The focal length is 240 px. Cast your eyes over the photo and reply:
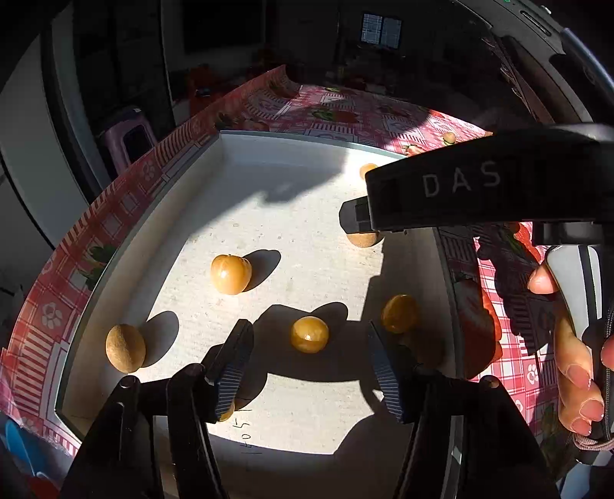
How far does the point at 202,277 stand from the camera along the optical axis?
0.491 feet

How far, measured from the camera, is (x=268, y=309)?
0.14 metres

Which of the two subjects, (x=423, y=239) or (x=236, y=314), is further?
(x=423, y=239)

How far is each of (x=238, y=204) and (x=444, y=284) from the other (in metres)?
0.17

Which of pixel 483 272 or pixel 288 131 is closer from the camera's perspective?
pixel 483 272

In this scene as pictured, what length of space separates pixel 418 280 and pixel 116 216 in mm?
245

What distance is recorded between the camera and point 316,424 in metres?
0.10

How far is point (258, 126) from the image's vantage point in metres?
0.32

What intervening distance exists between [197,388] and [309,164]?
0.23m

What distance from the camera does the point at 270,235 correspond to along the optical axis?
0.18 meters

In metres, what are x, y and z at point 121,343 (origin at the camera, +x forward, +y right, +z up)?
(0.093, -0.102, -0.044)

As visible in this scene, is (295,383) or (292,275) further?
(292,275)

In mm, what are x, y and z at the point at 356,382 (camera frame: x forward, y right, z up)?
(118, 26, -66)

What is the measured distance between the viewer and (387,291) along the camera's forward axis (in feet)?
0.51

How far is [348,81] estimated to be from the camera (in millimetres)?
1424

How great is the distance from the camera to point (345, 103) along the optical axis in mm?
434

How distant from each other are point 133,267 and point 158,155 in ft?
0.39
